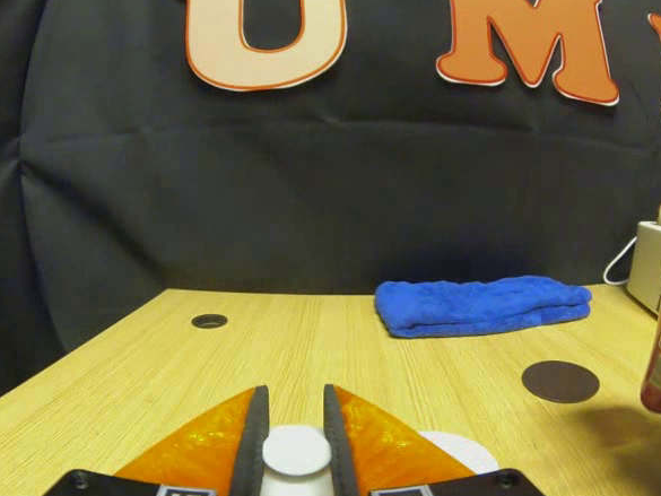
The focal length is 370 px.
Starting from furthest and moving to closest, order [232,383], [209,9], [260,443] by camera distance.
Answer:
[209,9], [232,383], [260,443]

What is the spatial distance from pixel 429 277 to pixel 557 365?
305 mm

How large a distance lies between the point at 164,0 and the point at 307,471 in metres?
0.756

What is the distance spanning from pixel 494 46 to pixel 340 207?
1.336 ft

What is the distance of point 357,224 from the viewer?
599 millimetres

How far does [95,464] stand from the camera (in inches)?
7.45

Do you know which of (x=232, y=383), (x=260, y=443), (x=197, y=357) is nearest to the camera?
(x=260, y=443)

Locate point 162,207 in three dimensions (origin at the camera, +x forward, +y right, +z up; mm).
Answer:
(585, -295, 82)

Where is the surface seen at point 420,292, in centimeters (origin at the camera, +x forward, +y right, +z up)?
(58.4, 15.1, -8.2)

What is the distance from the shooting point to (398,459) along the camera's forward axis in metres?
0.088

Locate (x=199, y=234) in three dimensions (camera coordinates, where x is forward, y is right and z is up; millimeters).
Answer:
(607, -230, 27)

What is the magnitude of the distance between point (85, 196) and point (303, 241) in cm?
41.5

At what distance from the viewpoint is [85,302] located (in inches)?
23.38

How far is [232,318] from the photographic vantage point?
547mm

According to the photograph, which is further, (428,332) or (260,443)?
(428,332)

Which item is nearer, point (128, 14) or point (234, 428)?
point (234, 428)

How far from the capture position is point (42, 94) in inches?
18.05

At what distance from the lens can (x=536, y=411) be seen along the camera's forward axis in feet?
0.921

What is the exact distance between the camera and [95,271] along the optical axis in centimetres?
58.7

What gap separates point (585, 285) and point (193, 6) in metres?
0.956

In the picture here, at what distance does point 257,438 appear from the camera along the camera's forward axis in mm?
99

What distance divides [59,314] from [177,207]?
0.379 meters

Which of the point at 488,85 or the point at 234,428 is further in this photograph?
the point at 488,85
